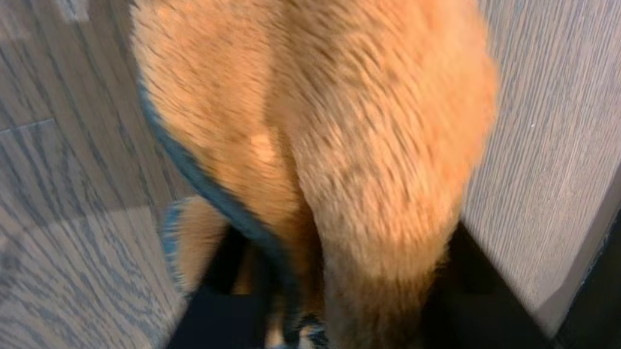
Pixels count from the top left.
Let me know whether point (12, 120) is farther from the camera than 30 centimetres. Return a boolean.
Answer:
False
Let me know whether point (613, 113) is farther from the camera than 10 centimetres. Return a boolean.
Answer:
True
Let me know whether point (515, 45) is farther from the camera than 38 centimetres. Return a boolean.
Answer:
False
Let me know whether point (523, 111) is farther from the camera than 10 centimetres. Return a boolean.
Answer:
True
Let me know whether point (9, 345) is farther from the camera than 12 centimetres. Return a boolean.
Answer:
True
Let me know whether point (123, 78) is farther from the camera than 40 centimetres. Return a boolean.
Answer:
False
